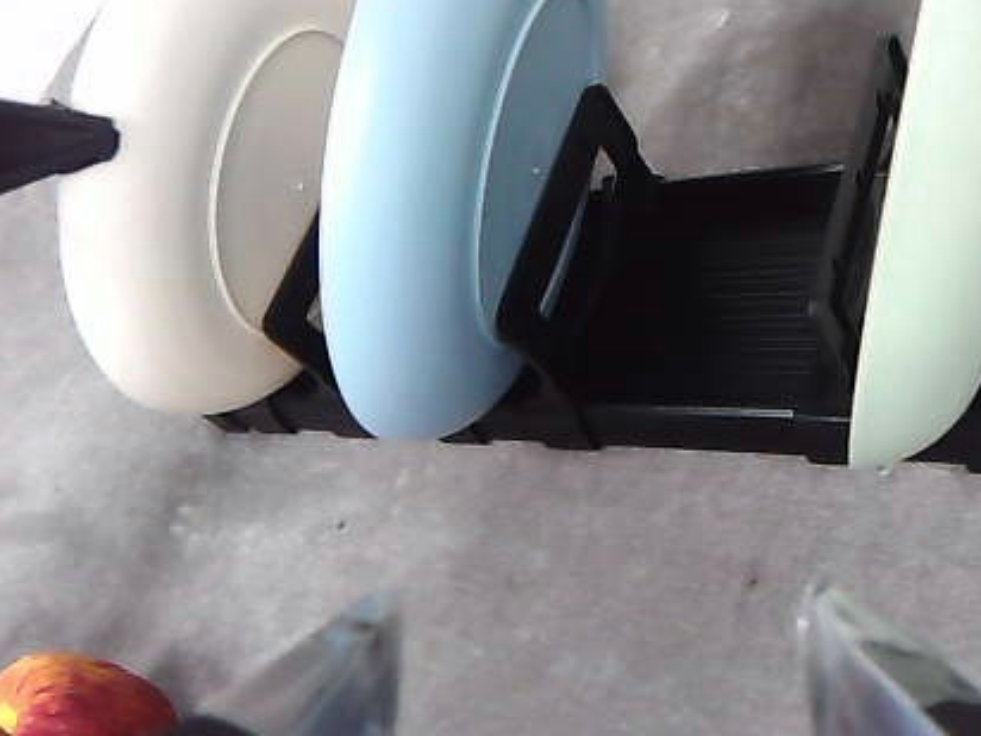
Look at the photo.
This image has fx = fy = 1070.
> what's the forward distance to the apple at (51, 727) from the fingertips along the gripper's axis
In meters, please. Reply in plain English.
The axial distance from the jaws to the apple at (51, 727) is 0.200 m.
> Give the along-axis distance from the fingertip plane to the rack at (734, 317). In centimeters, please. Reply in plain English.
Only counting the approach direction, the rack at (734, 317) is forward of the fingertip plane by 26.3 cm.
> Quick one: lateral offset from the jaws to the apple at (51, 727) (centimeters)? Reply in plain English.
The arm's lateral step to align the jaws with the apple at (51, 727) is 19.6 cm to the left.
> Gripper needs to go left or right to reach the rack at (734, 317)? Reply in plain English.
In this image, the rack at (734, 317) sits on the gripper's right.
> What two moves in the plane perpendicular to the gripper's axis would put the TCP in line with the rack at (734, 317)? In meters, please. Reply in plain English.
In gripper coordinates, pointing the fingers straight at the rack at (734, 317) calls for a shift of 0.047 m to the right and 0.038 m down.
